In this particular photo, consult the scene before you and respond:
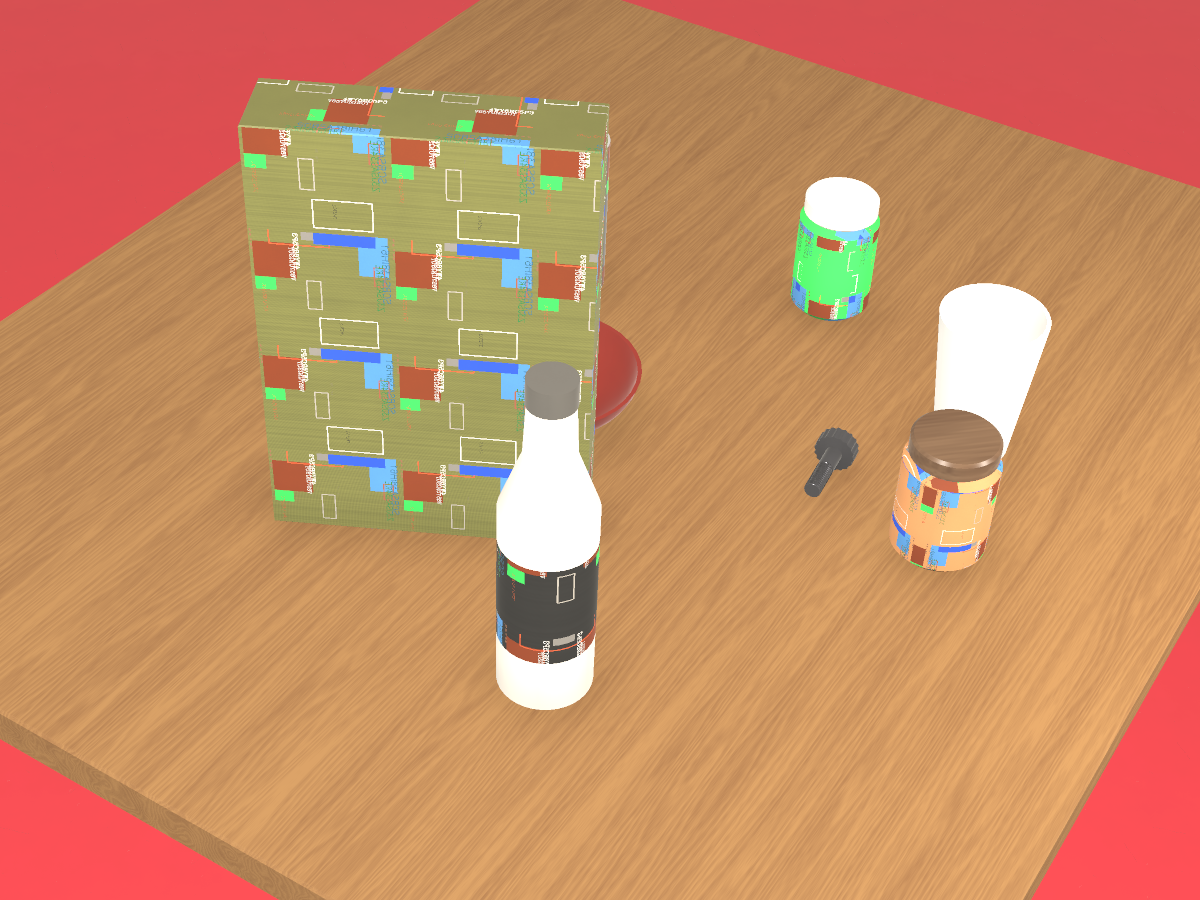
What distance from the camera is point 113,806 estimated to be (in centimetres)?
218.0

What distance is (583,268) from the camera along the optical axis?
116.4 centimetres

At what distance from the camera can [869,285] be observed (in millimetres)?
1503

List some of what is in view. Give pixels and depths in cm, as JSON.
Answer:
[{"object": "bolt", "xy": [831, 458], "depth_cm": 135.5}]

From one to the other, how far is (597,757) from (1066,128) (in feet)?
8.055

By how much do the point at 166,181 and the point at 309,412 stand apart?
200.0 cm

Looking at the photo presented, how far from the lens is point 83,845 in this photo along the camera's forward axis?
213.8 cm

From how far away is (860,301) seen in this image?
4.926ft

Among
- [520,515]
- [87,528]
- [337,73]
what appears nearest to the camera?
[520,515]

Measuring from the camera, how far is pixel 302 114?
1132 mm

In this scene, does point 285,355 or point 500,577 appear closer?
point 500,577

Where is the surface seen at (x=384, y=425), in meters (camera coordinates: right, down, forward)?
(-0.137, -0.016, 1.254)

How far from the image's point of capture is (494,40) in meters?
1.827

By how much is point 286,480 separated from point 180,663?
0.477ft

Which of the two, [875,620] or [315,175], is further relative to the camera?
[875,620]

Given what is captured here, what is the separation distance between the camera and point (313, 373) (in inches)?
48.50

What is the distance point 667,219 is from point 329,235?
1.634 feet

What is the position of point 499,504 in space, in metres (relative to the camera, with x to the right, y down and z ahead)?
(-0.057, 0.031, 1.123)
